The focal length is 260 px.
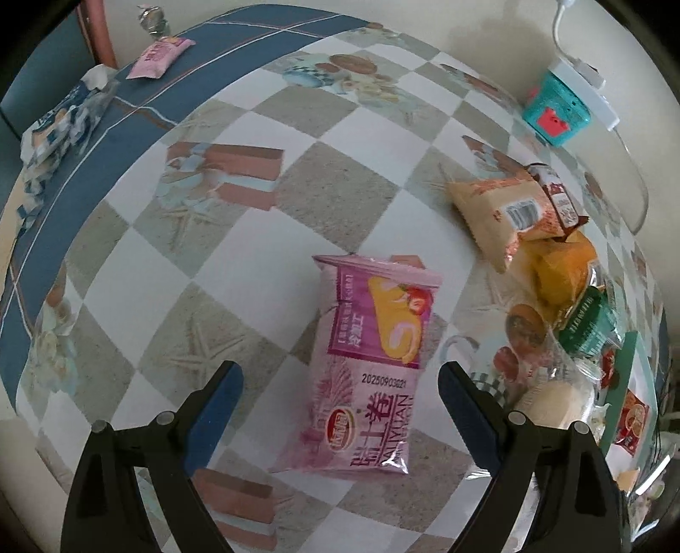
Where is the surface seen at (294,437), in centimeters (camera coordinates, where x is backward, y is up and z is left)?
(-11.5, -7.2, 2.2)

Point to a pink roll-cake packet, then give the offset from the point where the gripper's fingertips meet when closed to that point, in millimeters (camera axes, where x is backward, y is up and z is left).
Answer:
[361,365], offset (36, 7, -9)

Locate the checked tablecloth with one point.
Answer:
(238, 238)

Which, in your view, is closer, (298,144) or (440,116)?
(298,144)

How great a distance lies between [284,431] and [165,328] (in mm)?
82

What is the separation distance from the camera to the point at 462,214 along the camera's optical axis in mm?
152

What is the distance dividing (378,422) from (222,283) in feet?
0.331

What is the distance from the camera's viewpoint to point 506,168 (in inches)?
7.32

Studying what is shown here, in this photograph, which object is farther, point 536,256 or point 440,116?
point 440,116

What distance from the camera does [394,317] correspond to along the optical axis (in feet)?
0.335

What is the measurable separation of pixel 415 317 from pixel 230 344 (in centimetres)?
8.9

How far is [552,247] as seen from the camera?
0.474 feet

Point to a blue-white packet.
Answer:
(63,123)

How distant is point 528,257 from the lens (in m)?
0.163

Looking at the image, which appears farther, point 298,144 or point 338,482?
point 298,144

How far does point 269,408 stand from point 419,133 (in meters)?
0.219

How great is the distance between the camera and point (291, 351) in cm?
12.5

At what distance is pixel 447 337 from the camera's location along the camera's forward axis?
5.45 inches

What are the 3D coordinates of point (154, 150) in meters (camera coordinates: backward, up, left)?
(-0.140, 0.108, 0.141)

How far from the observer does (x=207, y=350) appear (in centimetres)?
11.8
